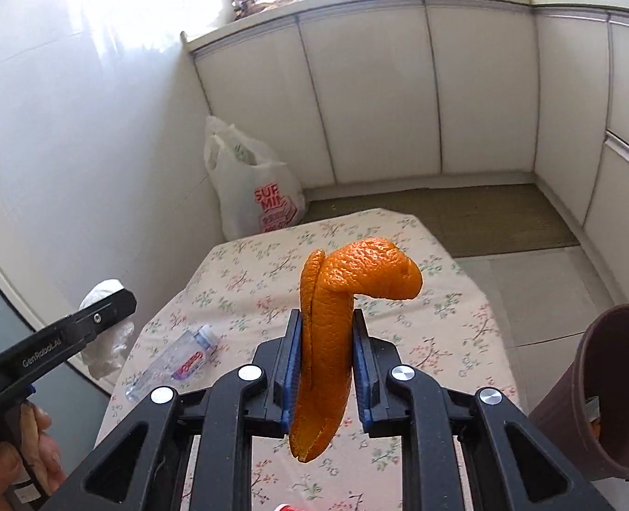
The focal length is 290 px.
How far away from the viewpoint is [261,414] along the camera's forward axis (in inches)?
2.62

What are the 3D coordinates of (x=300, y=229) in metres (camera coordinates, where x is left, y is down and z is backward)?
(0.031, -0.055, -0.607)

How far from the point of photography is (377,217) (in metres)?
0.572

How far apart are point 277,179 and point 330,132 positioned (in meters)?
0.250

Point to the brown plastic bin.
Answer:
(627, 392)

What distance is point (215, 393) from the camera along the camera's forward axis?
6.9cm

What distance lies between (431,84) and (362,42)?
0.857 ft

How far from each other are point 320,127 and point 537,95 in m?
0.809

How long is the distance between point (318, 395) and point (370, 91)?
93.9 cm

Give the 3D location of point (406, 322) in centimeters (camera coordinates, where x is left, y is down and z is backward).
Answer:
(-12.6, 9.3, -37.5)

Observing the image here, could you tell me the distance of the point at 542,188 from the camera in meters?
0.855

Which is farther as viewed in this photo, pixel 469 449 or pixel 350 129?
pixel 350 129

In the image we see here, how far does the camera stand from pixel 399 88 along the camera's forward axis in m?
0.790

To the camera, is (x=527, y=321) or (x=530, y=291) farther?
(x=530, y=291)

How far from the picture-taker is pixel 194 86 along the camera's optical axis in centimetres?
82.7

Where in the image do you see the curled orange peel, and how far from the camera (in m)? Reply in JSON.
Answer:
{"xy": [338, 317], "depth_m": 0.101}

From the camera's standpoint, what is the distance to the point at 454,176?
0.977 metres

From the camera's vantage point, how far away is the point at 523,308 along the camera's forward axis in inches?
22.90

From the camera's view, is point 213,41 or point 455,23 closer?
point 455,23
